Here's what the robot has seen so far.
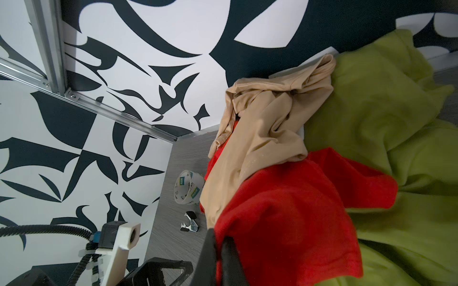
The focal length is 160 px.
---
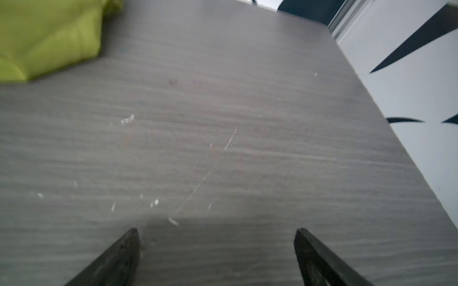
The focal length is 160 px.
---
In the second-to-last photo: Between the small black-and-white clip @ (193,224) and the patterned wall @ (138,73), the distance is 15 inches.
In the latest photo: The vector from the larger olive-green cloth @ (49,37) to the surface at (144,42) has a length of 3 inches.
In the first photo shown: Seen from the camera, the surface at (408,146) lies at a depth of 7 inches.
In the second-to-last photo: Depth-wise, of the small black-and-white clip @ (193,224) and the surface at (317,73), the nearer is the surface at (317,73).
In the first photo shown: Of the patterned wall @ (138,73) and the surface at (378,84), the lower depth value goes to the surface at (378,84).
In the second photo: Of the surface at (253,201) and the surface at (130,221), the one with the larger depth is the surface at (253,201).
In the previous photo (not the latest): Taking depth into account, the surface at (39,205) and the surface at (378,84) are 32 inches apart.
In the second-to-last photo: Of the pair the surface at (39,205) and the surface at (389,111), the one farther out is the surface at (39,205).
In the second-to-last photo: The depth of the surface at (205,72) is 14 inches.
